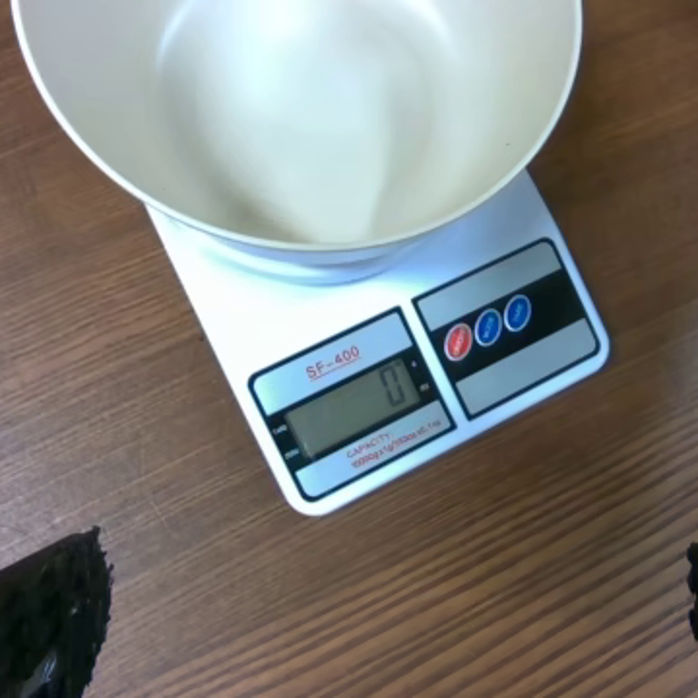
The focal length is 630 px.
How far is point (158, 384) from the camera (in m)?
0.262
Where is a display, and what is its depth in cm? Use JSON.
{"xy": [377, 396], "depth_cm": 25.5}
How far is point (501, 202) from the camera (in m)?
0.270
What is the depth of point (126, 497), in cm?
25.3
